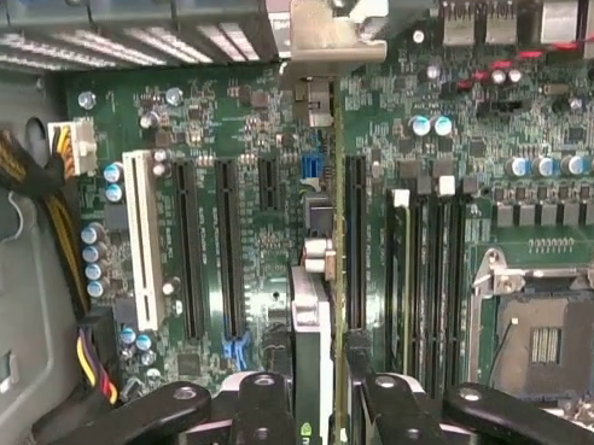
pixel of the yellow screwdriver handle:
yellow screwdriver handle not visible
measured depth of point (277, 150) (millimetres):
225
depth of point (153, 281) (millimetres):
227
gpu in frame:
yes
